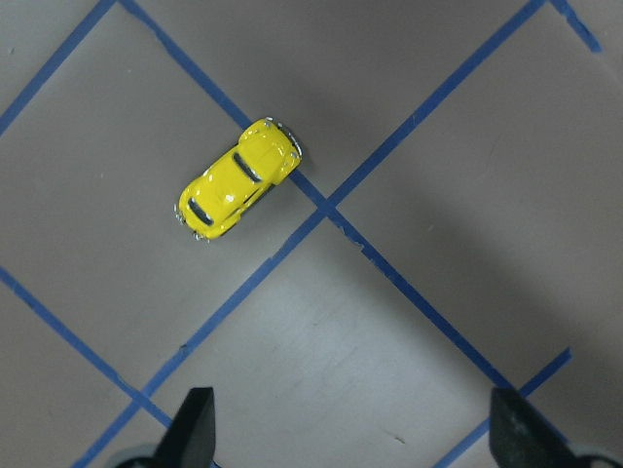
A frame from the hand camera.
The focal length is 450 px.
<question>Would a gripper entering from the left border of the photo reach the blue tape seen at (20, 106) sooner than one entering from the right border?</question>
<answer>yes</answer>
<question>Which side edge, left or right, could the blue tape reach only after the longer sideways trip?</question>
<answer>right</answer>
